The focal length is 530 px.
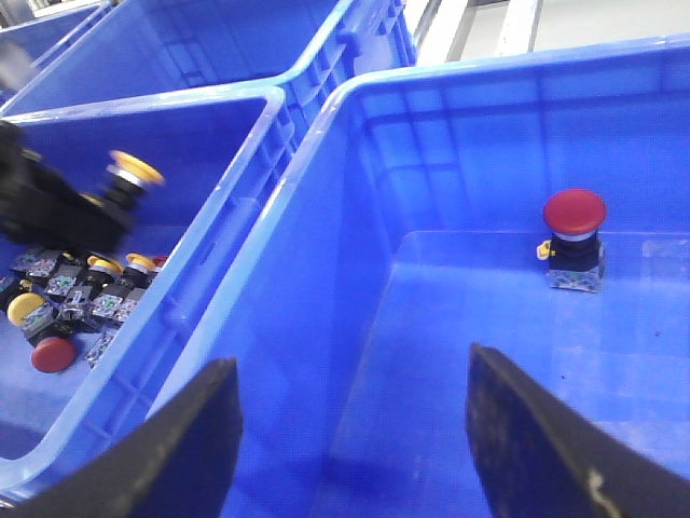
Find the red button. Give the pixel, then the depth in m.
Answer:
(574, 240), 0.340 m

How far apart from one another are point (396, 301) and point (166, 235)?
0.29m

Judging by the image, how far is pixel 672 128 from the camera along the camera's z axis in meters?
0.32

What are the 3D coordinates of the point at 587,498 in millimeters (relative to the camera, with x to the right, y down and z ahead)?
(29, 31, 65)

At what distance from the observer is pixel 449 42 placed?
2.195 feet

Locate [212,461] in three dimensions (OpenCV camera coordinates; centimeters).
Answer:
(-2.6, 4.0, 10.0)

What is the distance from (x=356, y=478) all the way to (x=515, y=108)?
26.1 cm

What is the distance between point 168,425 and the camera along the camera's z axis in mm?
85

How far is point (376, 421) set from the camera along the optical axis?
367mm

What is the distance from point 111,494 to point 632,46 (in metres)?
0.33

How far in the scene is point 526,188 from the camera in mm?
395

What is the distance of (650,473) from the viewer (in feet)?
0.23

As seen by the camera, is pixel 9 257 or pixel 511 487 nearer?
pixel 511 487

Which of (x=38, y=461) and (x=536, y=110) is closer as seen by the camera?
(x=38, y=461)

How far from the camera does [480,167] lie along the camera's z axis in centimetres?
39.4

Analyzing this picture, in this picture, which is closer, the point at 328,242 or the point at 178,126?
the point at 328,242

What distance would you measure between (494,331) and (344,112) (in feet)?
0.62

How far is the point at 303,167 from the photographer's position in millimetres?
329
